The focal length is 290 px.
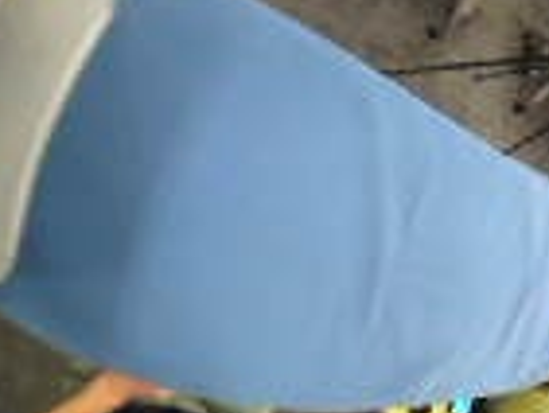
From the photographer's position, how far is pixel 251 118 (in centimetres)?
32.3

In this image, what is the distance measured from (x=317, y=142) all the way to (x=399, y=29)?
1223mm

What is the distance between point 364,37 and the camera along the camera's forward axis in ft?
3.684

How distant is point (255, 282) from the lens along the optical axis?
0.339m

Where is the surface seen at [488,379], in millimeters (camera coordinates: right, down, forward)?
(421, 395, 464)

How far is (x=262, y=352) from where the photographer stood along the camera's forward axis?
34.6 cm

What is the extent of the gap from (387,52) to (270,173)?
1161 millimetres

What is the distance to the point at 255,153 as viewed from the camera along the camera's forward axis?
12.91 inches

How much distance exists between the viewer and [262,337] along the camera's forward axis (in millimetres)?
345

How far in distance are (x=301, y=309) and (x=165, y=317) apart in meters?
0.157

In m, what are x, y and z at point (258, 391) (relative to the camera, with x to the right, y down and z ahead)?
(-0.033, 0.232, 0.347)

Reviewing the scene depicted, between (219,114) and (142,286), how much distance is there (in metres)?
0.196

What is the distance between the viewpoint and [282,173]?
0.337m

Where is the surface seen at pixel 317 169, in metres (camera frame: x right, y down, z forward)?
(0.050, -0.044, 0.349)

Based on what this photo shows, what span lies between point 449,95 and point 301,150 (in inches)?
53.33

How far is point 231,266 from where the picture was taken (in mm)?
331

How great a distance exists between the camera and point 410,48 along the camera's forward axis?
1170mm

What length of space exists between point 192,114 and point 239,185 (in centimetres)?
8.9
